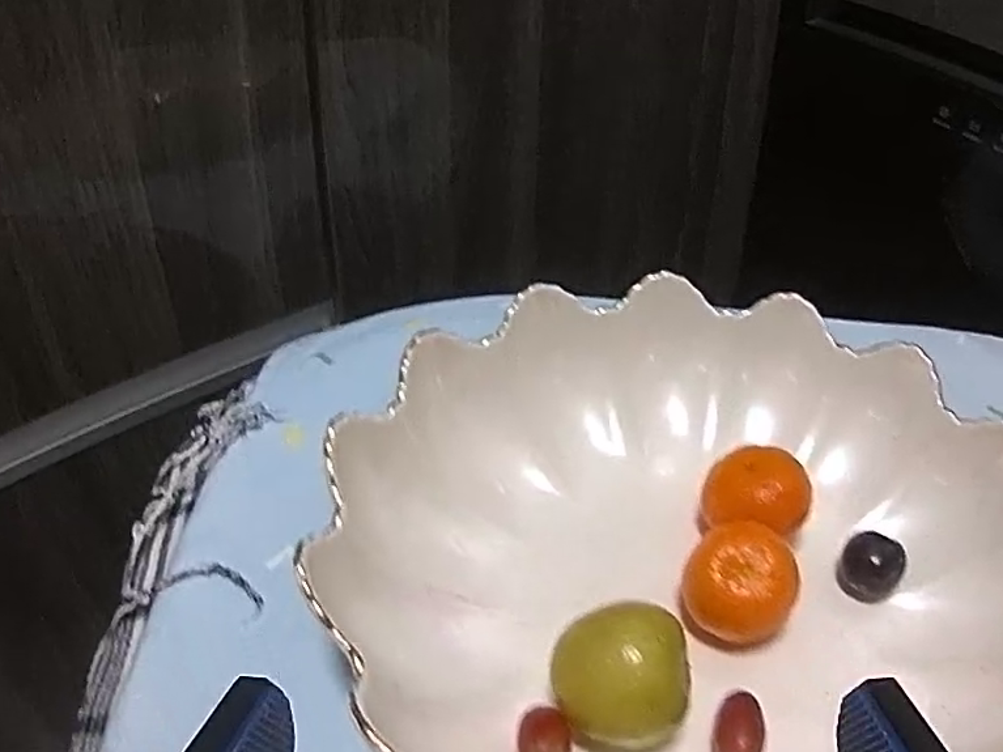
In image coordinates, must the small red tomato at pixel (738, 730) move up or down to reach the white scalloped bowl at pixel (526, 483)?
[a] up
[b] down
[a]
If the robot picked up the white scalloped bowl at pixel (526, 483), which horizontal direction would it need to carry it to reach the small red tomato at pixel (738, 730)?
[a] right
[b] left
[a]
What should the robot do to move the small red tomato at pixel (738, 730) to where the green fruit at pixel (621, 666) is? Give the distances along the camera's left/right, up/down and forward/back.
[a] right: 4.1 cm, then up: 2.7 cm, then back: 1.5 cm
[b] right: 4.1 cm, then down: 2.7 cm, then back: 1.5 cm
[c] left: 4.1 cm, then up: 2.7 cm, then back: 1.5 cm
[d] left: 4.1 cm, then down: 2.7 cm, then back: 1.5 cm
[c]
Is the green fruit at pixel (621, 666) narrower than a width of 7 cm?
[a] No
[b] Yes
[b]
